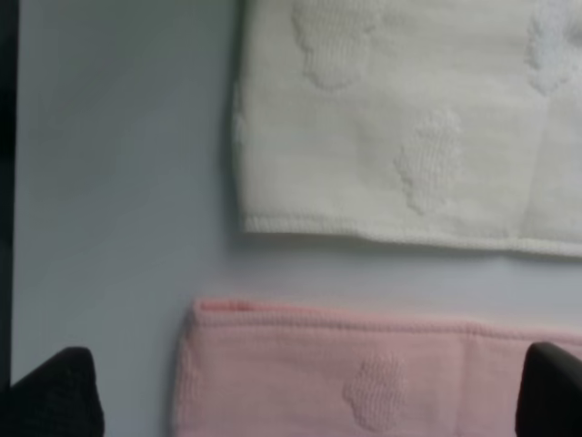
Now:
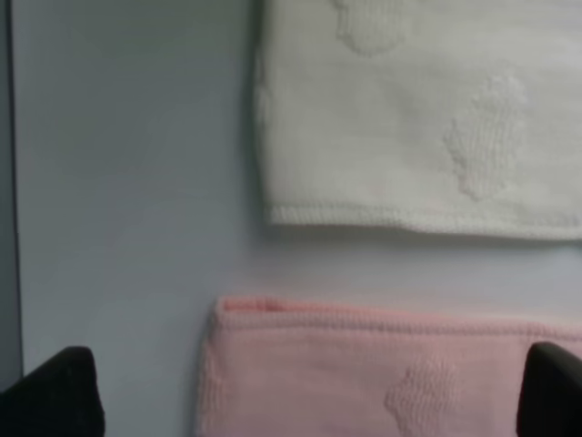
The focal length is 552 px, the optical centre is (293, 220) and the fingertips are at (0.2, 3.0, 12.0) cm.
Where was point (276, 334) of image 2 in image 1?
[247, 331]
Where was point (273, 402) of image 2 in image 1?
[243, 394]
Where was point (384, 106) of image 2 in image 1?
[343, 133]
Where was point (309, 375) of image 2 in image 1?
[276, 369]
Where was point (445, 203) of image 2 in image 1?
[395, 216]
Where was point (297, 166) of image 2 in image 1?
[269, 182]
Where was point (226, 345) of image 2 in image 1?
[202, 341]
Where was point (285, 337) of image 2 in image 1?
[255, 334]
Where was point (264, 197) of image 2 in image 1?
[239, 208]
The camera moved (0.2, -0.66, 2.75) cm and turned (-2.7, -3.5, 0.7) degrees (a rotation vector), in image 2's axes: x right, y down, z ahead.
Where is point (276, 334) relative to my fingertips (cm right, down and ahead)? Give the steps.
Match in image 1: (247, 331)
Lens distortion: small
Without the rotation = (247, 331) rotated by (2.7, 3.5, -0.7) degrees = (282, 304)
Disparity in y = 304 − 334 = -30 px
Pixels from centre = 304 − 220 = 84 px
Depth = (focal length × move down − pixels from centre × move ahead) / disparity = (552 × (-0.66) − 84 × 2.75) / (-30) = (-364.32 − 231) / (-30) = -595.32 / (-30) = 19.8 cm
Right of the camera = (x − centre x) × depth / focal length = (276 − 293) × 19.8 / 552 = -0.6 cm
Down from the camera = (y − centre y) × depth / focal length = (334 − 220) × 19.8 / 552 = 4.1 cm
From the fingertips = (right, down, depth) − fingertips = (-0.6, 4.1, 19.8) − (0.2, 3.0, 12.0) = (-0.8, 1.1, 7.8) cm
Between the fingers? no
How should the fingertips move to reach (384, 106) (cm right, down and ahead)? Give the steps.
Match in image 1: (343, 133)
Lens distortion: small
Without the rotation = (343, 133) rotated by (2.7, 3.5, -0.7) degrees = (377, 105)
Disparity in x = 377 − 384 = -7 px, too small to triangulate
Depth ≈ 18.1 cm
Right of the camera = (x − centre x) × depth / focal length = (384 − 293) × 18.1 / 552 = 3.0 cm
Down from the camera = (y − centre y) × depth / focal length = (106 − 220) × 18.1 / 552 = -3.7 cm
From the fingertips = (right, down, depth) − fingertips = (3.0, -3.7, 18.1) − (0.2, 3.0, 12.0) = (2.8, -6.7, 6.1) cm
Between the fingers? no
